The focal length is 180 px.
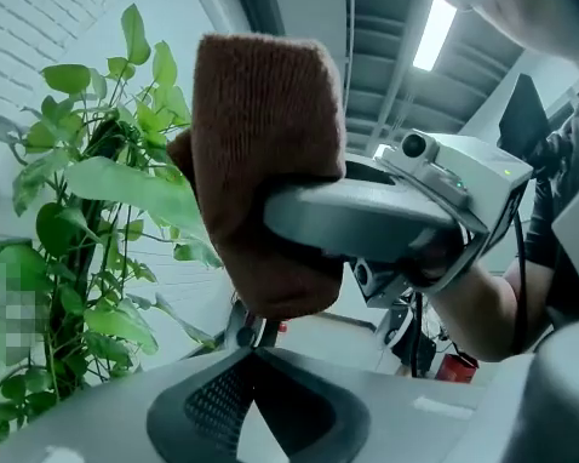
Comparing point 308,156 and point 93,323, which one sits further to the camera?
point 93,323

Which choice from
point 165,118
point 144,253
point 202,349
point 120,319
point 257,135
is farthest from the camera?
point 202,349

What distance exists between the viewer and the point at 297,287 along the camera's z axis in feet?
0.362

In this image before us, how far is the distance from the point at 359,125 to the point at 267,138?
10.061 ft

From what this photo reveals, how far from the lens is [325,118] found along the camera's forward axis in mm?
74

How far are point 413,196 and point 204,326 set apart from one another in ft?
5.879

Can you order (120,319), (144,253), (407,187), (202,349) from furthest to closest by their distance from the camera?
(202,349) > (144,253) > (120,319) > (407,187)

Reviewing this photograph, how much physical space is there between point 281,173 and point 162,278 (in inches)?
44.74

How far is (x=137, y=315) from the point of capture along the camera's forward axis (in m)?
0.239

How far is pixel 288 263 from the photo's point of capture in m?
0.107

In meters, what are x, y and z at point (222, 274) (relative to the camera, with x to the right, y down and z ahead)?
(-0.649, 0.413, 1.655)

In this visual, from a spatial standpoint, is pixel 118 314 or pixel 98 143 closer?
pixel 118 314

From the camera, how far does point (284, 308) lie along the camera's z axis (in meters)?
0.113

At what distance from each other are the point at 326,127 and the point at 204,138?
2.00 inches

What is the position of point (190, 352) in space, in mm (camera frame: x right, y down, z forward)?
(-840, 1053, 1228)

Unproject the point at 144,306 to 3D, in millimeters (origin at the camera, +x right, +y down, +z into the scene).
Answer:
(-376, 189, 359)

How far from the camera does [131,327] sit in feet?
0.639

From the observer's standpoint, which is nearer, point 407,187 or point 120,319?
point 407,187

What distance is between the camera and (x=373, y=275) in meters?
0.144

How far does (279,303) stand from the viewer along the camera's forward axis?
0.112 meters

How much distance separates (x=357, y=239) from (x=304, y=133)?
2.44 inches

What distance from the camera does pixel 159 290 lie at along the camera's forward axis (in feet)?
2.848

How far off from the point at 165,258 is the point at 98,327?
0.881 m
